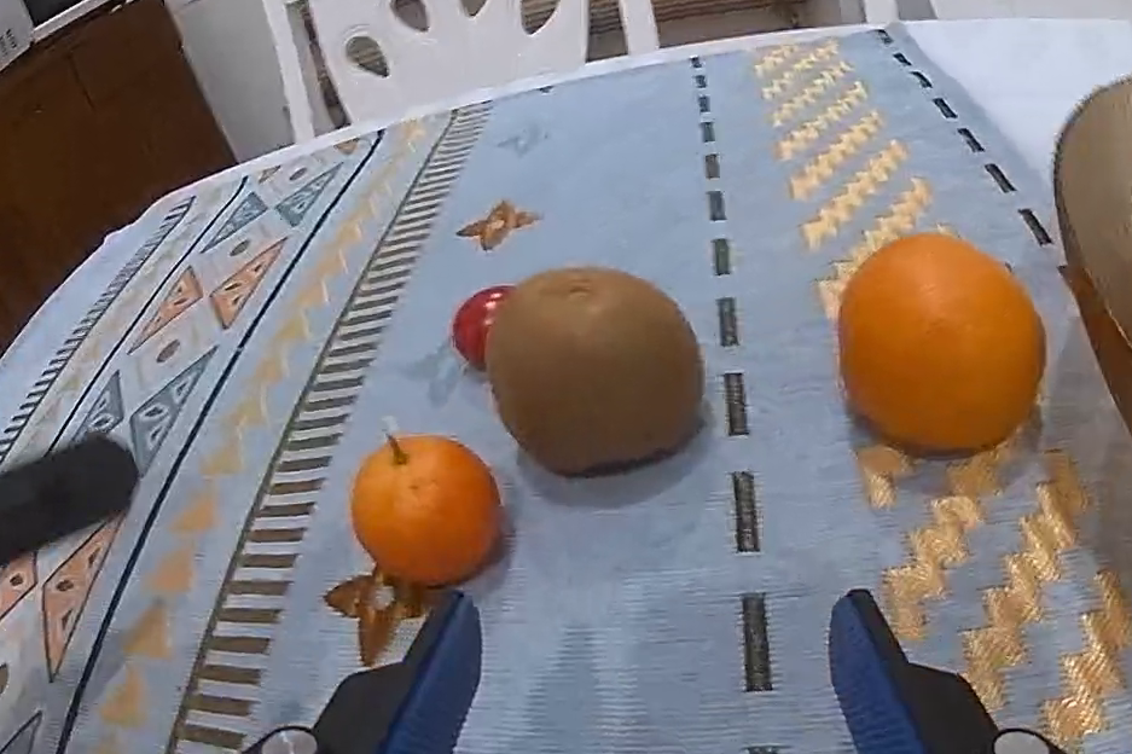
For someone facing the camera, would it be right to tell them the kiwi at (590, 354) is on their left compared to the big orange at (939, 337)?
no
If someone at the camera is told to take the leftmost of the two, which do they pick, the kiwi or the big orange at (939, 337)?
the kiwi
